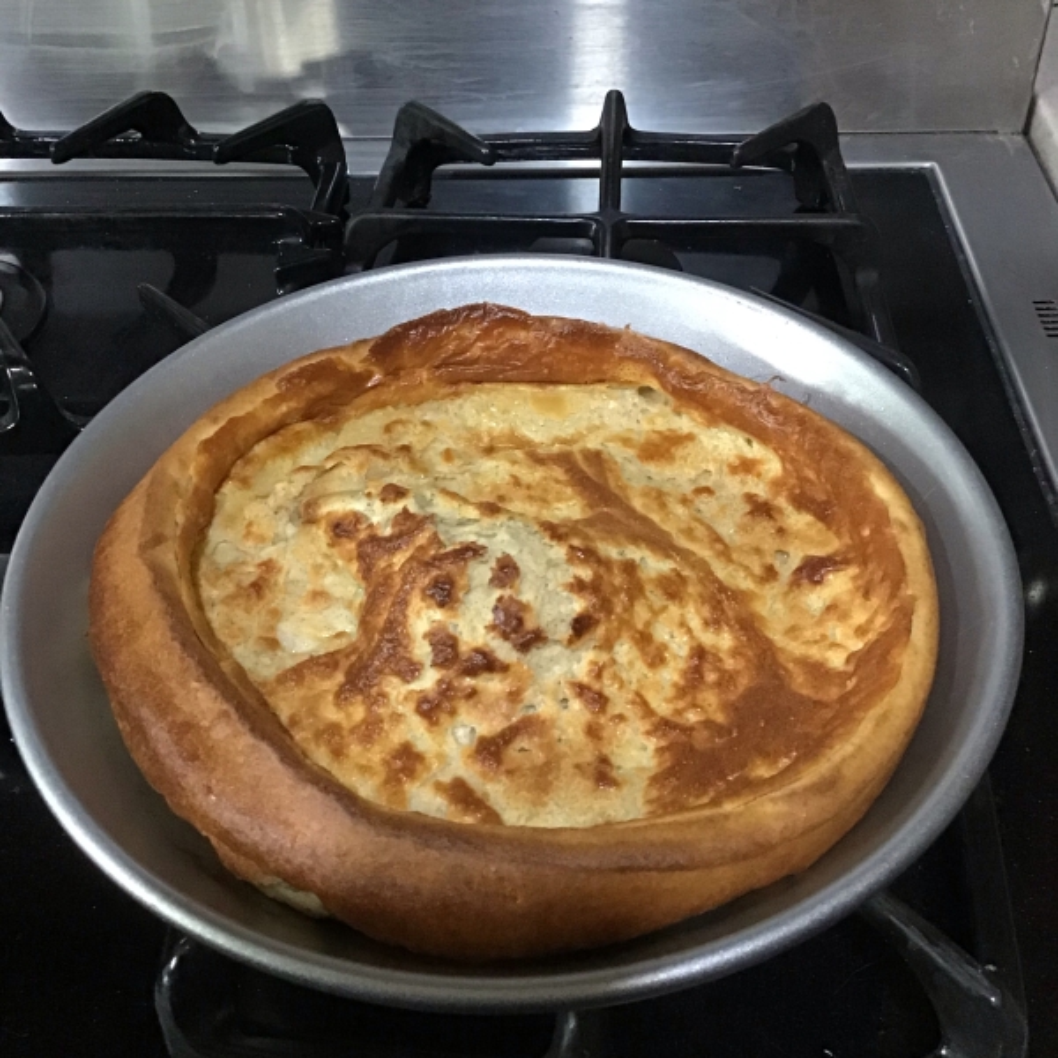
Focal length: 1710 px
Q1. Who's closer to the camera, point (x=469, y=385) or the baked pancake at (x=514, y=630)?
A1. baked pancake at (x=514, y=630)

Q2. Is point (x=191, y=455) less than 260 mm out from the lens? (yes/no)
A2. No.

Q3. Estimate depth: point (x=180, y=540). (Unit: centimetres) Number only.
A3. 51.5

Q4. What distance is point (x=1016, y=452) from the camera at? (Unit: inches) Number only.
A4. 23.9

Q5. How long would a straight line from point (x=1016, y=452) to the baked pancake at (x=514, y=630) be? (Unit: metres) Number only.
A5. 0.218

